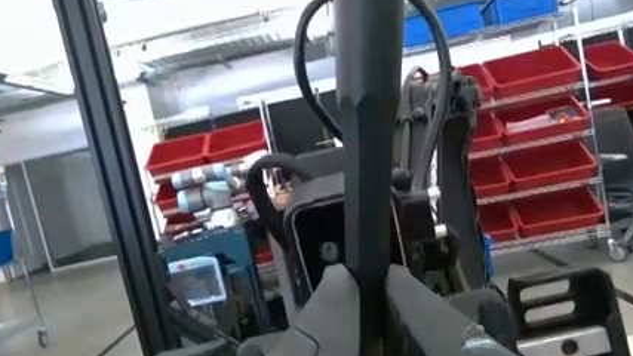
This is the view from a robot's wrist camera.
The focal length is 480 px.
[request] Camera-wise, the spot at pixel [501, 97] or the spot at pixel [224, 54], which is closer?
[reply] The spot at pixel [501, 97] is nearer the lens.
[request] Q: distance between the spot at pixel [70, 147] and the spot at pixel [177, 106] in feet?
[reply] It comes to 3.9 feet.
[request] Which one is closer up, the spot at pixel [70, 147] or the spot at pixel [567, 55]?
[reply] That would be the spot at pixel [567, 55].
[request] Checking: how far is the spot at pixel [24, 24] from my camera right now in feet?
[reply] 14.2 feet.
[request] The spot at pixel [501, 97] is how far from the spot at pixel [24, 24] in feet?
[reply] About 13.4 feet.
